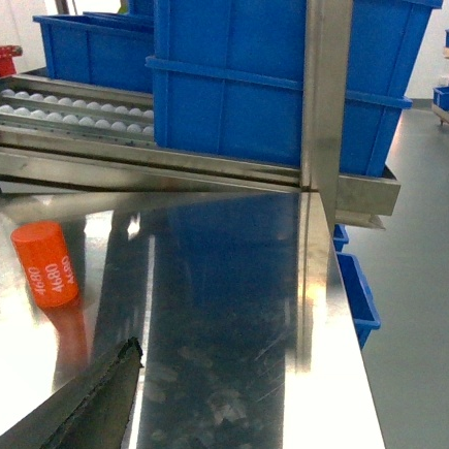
forward gap from the gripper tips along the approach axis to the capacitor at <45, 265> = 281 mm
the capacitor at <45, 265> lateral side vs the fingertips = left
